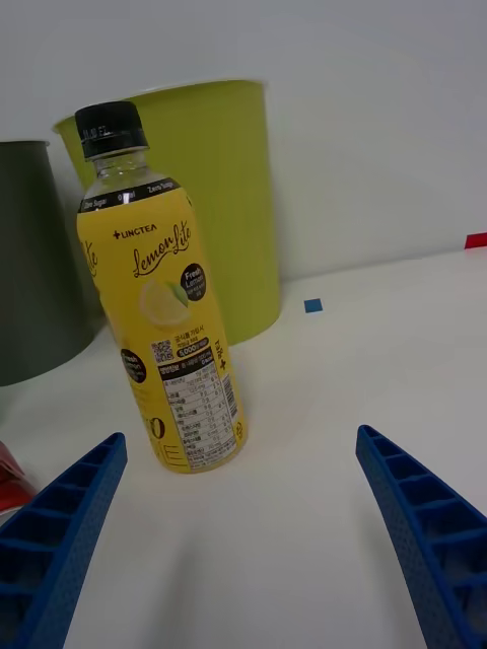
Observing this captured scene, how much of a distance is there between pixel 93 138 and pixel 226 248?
191 mm

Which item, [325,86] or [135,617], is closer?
[135,617]

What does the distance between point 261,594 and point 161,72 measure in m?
0.503

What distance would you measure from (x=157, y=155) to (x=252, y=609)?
0.308 metres

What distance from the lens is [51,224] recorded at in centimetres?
42.2

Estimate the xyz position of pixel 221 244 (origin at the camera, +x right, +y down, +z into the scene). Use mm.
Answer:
(-19, -74, 365)

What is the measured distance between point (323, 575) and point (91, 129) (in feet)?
0.752

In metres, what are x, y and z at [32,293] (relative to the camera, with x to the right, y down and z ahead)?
(-0.215, -0.033, 0.407)

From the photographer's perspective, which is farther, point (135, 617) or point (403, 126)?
point (403, 126)

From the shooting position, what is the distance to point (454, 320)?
360 millimetres

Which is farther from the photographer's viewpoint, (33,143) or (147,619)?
(33,143)

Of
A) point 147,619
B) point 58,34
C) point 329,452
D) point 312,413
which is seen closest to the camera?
point 147,619

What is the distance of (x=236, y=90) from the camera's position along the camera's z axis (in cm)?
32.5

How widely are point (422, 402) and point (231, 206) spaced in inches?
8.87

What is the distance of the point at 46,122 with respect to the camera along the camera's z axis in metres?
0.471

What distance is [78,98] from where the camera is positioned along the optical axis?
0.461 metres

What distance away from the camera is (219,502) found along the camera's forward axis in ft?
0.733

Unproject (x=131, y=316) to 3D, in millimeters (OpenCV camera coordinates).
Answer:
(-56, -4, 202)

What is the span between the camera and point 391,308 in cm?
41.0

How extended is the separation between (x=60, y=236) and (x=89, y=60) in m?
0.204

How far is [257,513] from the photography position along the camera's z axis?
0.694 feet

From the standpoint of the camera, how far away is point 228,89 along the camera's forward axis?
0.320 m

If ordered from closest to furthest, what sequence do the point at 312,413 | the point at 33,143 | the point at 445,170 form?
the point at 312,413 → the point at 33,143 → the point at 445,170
